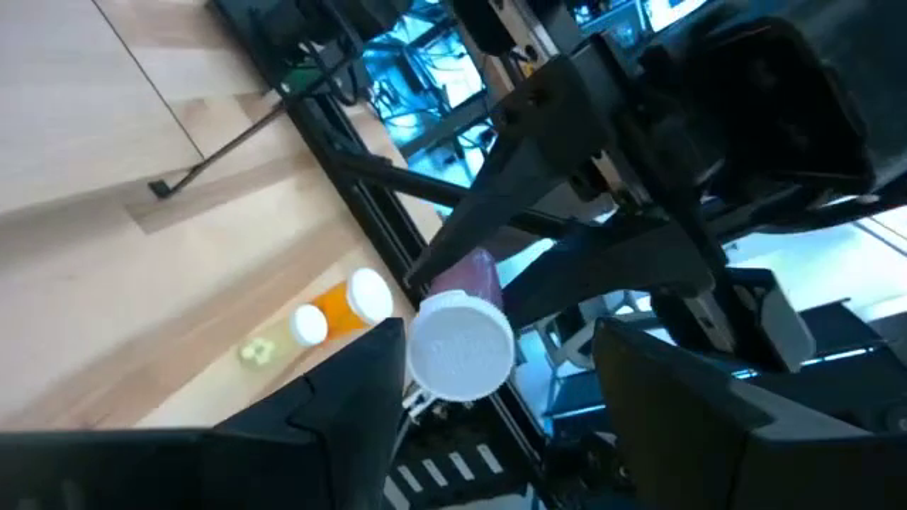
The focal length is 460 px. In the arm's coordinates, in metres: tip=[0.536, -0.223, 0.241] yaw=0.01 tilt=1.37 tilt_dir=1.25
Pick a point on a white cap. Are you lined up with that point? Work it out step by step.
White cap: at (461, 347)
Spot straight below the gripper: (499, 339)
Offset right in the image ≈ -0.004 m
Offset up in the image ≈ -0.002 m
Image right, in the arm's axes = (cos(yaw), sin(yaw)) = (cos(0.01), sin(0.01)) = (1.000, 0.010)
Image up, in the arm's axes = (-sin(yaw), cos(yaw)) = (-0.010, 1.000)
Move = offset right × image right + offset up × image up = -0.004 × (1.000, 0.010) + (-0.002) × (-0.010, 1.000) = (-0.004, -0.002) m
New position = tip + move = (0.536, -0.223) + (-0.004, -0.002) = (0.532, -0.225) m
Distance to move = √((-0.004)² + (-0.002)²) = 0.004 m
Lined up (within 0.02 m)? 0.004 < 0.02, so yes
